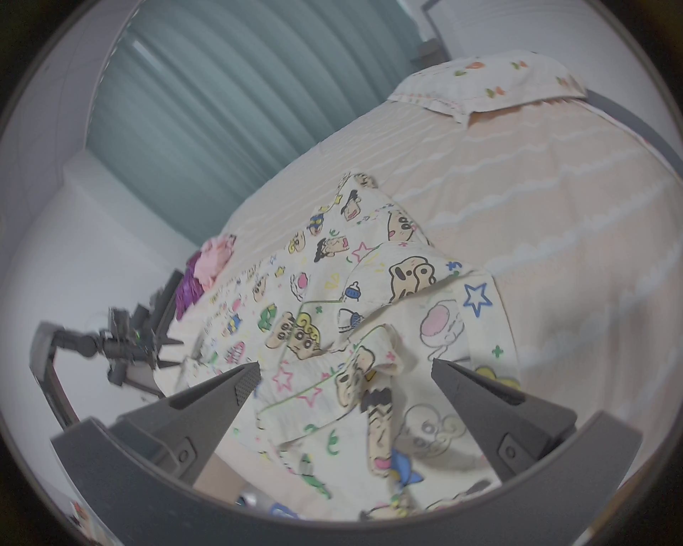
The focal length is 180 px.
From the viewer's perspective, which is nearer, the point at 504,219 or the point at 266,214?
the point at 504,219

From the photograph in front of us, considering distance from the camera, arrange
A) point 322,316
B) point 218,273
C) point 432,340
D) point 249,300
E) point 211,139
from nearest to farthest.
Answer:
point 432,340
point 322,316
point 249,300
point 218,273
point 211,139

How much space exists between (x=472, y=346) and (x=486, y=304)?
0.104 feet

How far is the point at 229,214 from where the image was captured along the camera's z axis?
181.2cm

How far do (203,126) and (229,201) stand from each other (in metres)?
0.79

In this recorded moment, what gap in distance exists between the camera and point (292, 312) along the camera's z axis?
246 millimetres

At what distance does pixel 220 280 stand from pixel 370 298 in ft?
2.00

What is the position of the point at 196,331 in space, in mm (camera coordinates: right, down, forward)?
(-465, 185, 479)

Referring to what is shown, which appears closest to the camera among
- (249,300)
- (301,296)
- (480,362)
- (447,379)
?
(447,379)

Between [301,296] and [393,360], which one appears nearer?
[393,360]

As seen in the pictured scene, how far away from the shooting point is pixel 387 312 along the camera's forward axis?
15.6 centimetres

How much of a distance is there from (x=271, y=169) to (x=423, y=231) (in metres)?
1.68

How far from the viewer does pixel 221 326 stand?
1.186ft

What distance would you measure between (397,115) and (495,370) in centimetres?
73.5

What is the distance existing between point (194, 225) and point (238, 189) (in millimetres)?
926

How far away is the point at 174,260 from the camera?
196.4cm

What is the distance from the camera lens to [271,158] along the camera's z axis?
1359 mm

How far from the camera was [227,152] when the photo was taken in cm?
129.0

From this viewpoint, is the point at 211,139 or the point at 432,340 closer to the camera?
the point at 432,340

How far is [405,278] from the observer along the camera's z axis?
145 mm

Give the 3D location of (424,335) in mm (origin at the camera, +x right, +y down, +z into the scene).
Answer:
(66, 49, 134)

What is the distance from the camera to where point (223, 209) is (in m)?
1.75

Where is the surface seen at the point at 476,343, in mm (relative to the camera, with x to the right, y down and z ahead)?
(93, 48, 105)
